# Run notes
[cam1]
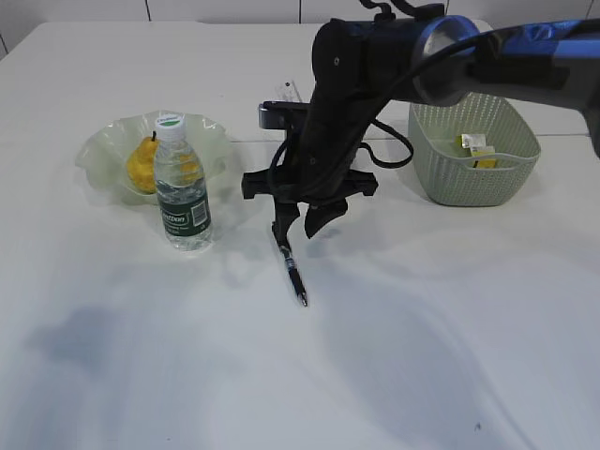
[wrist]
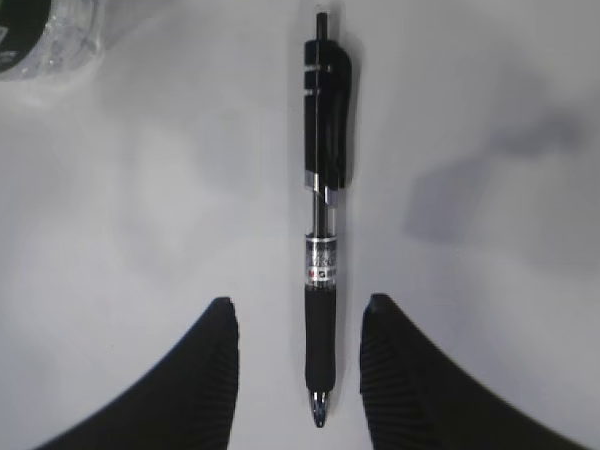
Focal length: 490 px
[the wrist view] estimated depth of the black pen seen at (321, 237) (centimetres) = 17.4
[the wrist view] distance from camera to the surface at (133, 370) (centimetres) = 21.3
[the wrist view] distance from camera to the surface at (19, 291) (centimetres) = 21.9
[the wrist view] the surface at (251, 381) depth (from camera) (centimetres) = 20.2
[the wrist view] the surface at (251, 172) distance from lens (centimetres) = 18.4
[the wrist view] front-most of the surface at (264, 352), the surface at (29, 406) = surface at (264, 352)
